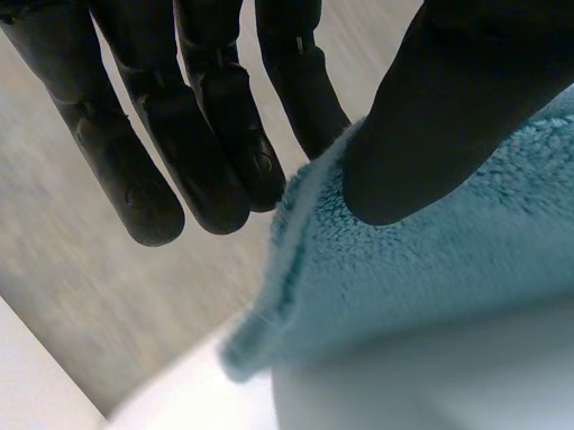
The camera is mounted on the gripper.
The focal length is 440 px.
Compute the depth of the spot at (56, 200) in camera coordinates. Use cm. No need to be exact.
54 centimeters
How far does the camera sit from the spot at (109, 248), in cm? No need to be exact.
55 centimeters
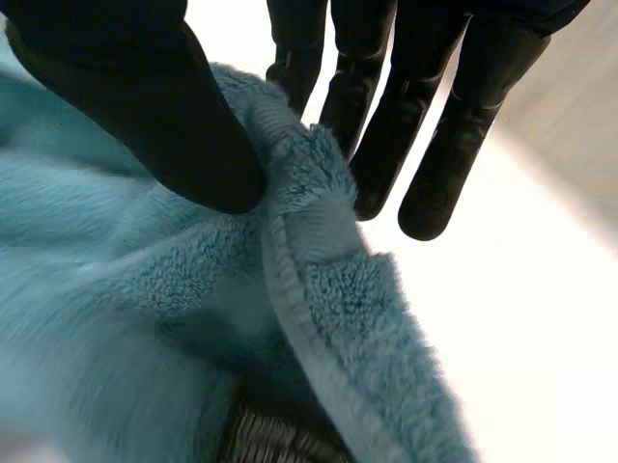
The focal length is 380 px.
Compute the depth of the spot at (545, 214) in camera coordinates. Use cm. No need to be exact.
51 centimeters
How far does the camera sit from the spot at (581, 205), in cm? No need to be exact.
57 centimeters
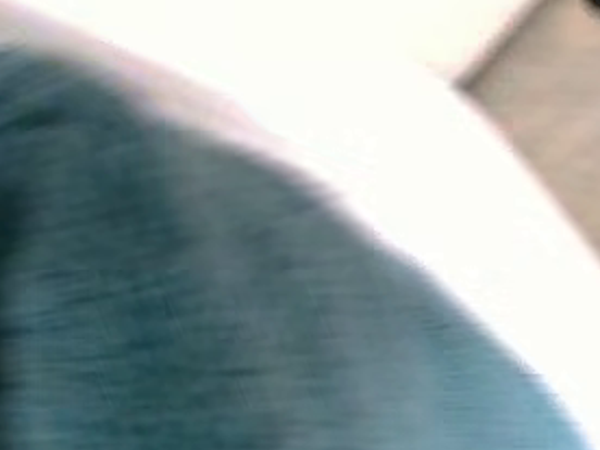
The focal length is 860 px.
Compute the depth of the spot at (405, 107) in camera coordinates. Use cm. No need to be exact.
70 centimeters
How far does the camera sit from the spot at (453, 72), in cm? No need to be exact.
84 centimeters
